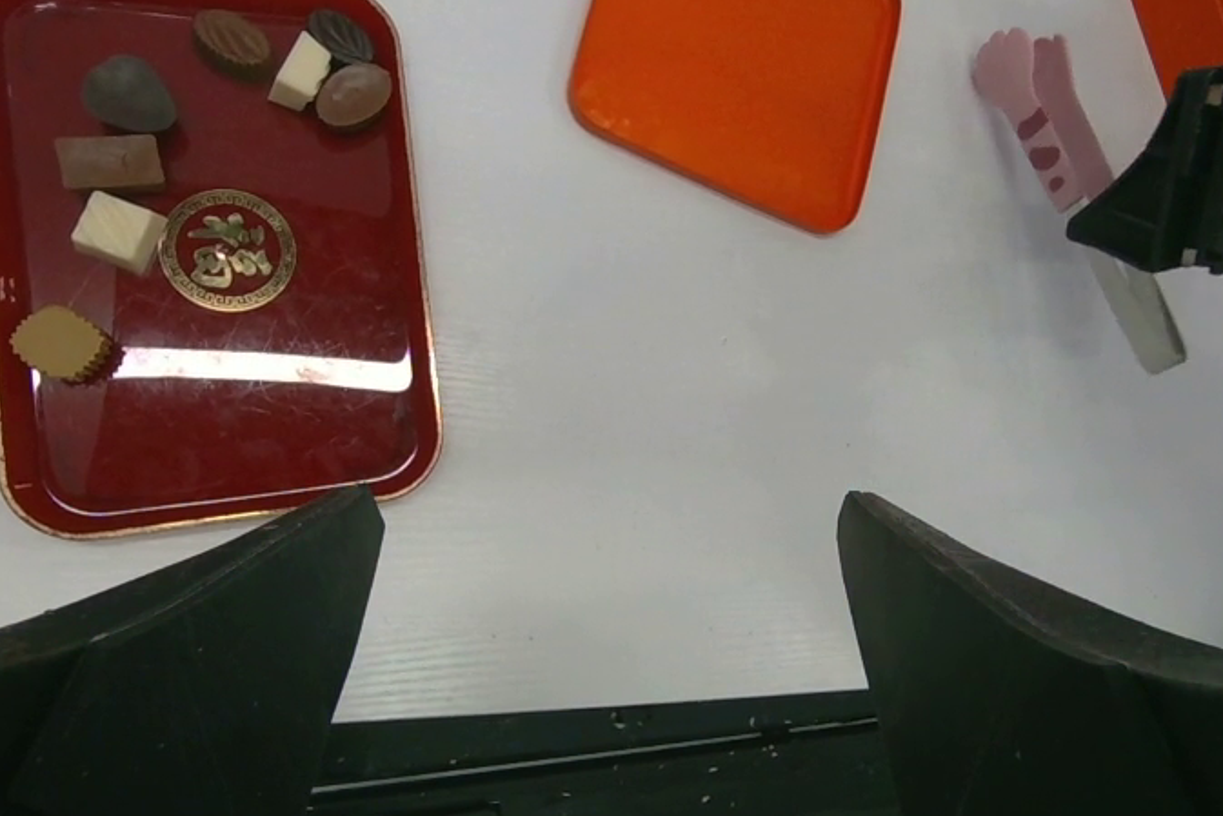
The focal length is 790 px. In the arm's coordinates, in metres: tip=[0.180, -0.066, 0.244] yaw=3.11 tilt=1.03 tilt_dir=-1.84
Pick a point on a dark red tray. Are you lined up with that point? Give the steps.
Dark red tray: pixel (218, 427)
Going straight down, the gripper lands at: (447, 493)
Error right in the image: about -0.099 m
Error up in the image: about 0.028 m
Image right, in the arm's axes = (cos(yaw), sin(yaw)) = (cos(3.11), sin(3.11)) = (-1.000, 0.032)
Image up, in the arm's axes = (-sin(yaw), cos(yaw)) = (-0.032, -1.000)
Move = error right * image right + error up * image up = -0.099 * (-1.000, 0.032) + 0.028 * (-0.032, -1.000) = (0.098, -0.031) m
Target = tip + move = (0.180, -0.066) + (0.098, -0.031) = (0.278, -0.097) m
Distance to move = sqrt(0.098^2 + (-0.031)^2) = 0.103 m
Lined up (within 0.02 m)? 0.103 >= 0.02, so no
